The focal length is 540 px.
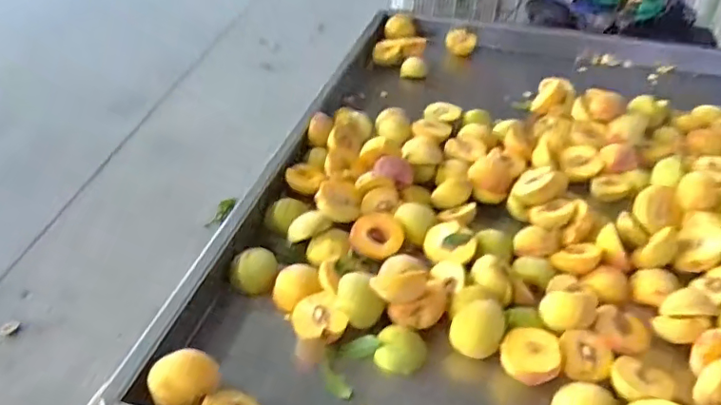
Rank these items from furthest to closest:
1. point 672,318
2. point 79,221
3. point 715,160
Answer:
point 79,221 > point 715,160 > point 672,318

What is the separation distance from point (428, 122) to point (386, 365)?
0.504m

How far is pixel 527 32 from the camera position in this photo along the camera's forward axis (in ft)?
4.729

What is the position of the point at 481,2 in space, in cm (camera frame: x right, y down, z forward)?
(49.3, -80.3, 221.8)

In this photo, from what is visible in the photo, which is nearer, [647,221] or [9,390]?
[647,221]

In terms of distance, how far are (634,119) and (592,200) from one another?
0.619ft

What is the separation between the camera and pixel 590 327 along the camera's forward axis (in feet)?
1.996

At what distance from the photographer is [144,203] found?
1.435 metres

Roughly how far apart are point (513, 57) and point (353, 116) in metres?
0.695

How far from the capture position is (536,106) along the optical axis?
1.050 metres

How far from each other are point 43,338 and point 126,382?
0.729 metres

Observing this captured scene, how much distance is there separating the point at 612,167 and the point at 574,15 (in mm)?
832

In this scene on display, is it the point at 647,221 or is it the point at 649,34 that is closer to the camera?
the point at 647,221

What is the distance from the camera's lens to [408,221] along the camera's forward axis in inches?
30.23

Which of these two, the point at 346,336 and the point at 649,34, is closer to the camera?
the point at 346,336

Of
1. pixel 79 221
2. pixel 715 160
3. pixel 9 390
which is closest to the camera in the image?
pixel 715 160

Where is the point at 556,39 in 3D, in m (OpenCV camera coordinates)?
(0.527, -0.433, 1.455)

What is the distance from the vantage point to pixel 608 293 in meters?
0.677

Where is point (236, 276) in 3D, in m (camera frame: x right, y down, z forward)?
(-0.159, 0.096, 0.695)

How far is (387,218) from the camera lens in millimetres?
762

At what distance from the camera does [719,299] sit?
2.097ft

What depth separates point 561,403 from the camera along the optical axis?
1.822 feet

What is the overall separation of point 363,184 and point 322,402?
0.338 meters
